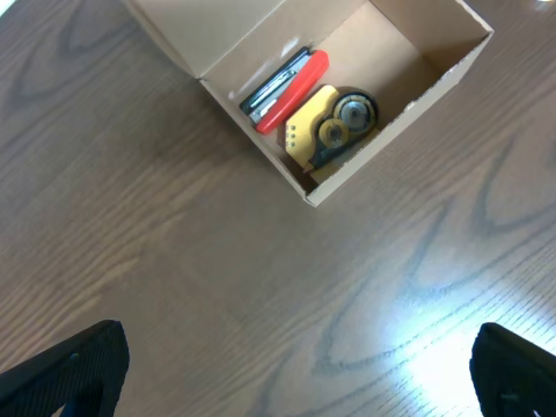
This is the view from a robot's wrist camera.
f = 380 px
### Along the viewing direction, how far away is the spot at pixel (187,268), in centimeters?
41.0 centimeters

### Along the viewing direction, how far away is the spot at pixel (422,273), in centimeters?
36.3 centimeters

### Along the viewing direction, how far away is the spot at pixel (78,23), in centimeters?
45.8 centimeters

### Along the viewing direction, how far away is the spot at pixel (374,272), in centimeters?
37.2 centimeters

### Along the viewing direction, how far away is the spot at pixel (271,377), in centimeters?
38.4 centimeters

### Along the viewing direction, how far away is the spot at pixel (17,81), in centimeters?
46.8 centimeters

